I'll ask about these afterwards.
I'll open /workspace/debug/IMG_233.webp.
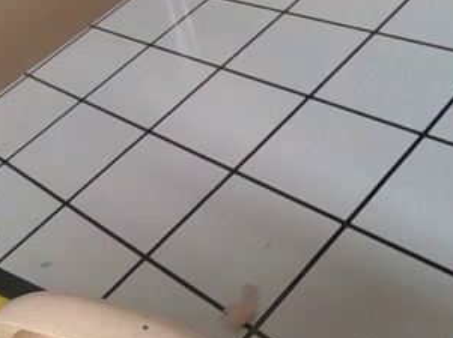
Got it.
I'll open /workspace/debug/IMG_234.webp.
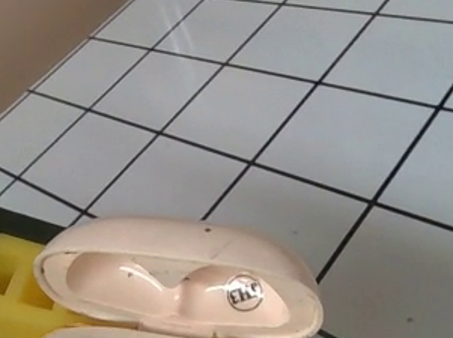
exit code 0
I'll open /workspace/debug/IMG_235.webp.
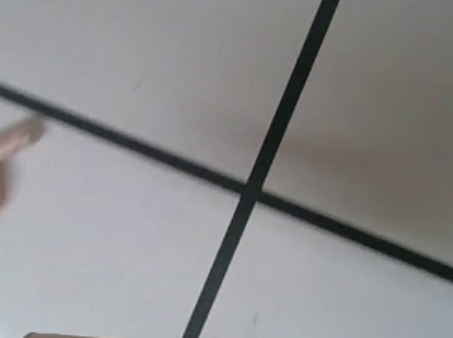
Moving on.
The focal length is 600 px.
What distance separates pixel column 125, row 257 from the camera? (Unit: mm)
155 millimetres

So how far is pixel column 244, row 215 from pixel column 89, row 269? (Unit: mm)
44 millimetres

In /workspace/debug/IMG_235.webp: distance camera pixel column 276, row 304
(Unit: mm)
152 millimetres

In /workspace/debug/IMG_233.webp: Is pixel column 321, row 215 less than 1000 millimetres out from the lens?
yes

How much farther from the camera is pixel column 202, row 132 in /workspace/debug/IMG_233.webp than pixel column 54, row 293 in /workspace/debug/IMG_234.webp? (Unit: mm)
400 millimetres

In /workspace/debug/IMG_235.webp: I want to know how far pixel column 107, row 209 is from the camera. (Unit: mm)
155 millimetres

